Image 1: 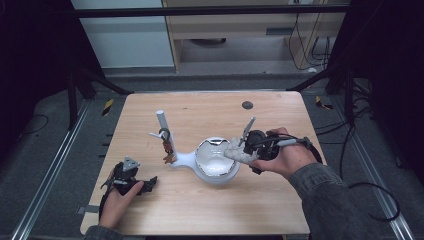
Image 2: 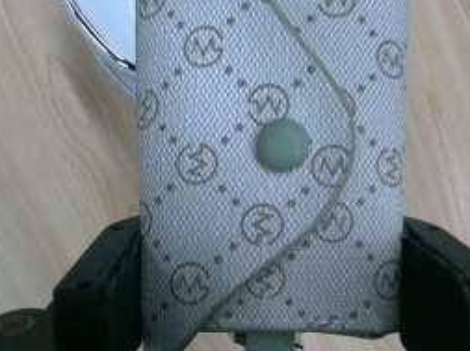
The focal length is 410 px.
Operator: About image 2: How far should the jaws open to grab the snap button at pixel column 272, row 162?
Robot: 1 centimetre
